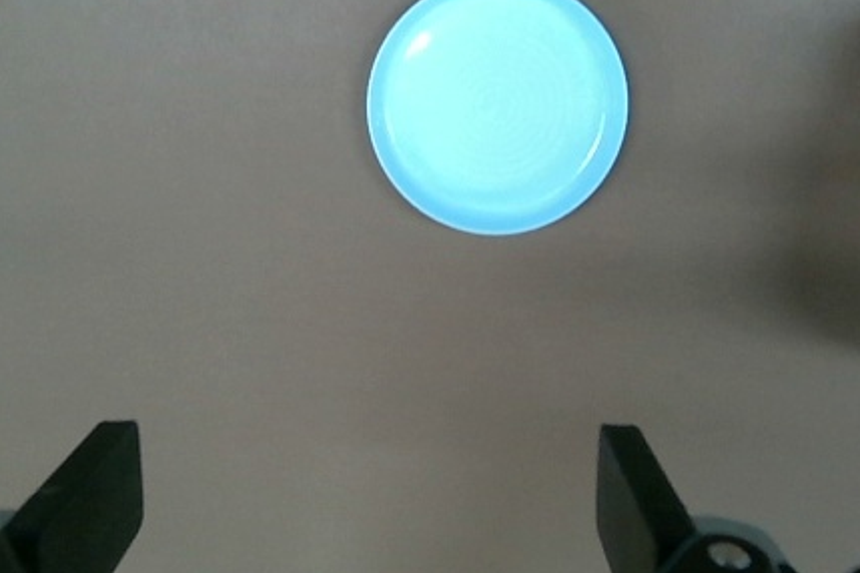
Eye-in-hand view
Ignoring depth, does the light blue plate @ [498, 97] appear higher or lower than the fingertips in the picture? Higher.
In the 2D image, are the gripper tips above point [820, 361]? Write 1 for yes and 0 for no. 0.
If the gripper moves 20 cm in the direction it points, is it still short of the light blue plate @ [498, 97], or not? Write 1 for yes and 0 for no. 1
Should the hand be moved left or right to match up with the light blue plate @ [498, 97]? Right.
